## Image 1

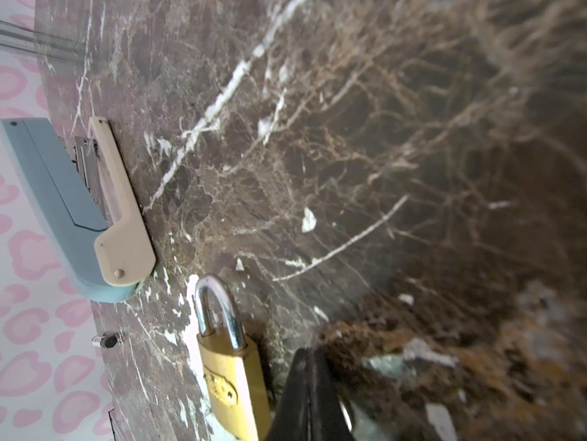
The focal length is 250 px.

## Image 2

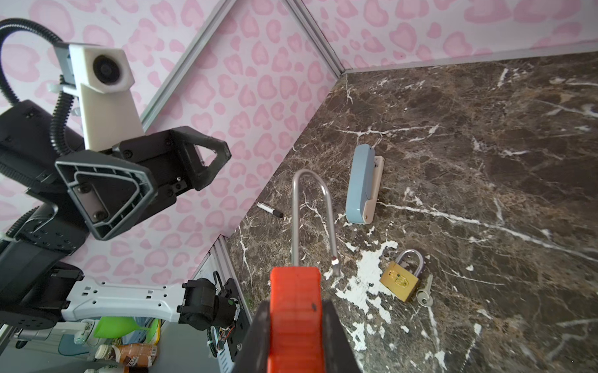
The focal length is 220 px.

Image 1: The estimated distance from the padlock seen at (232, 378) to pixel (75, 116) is 385 millimetres.
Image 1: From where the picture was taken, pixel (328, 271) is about 86 millimetres away.
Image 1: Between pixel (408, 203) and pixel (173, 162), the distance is 145 millimetres.
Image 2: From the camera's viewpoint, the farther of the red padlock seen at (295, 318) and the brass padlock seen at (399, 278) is the brass padlock.
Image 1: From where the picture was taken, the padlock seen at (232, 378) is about 113 millimetres away.
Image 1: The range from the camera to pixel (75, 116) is 335 millimetres.
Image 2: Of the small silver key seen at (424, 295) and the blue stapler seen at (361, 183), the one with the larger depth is the blue stapler.
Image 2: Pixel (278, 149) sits 841 millimetres from the camera.
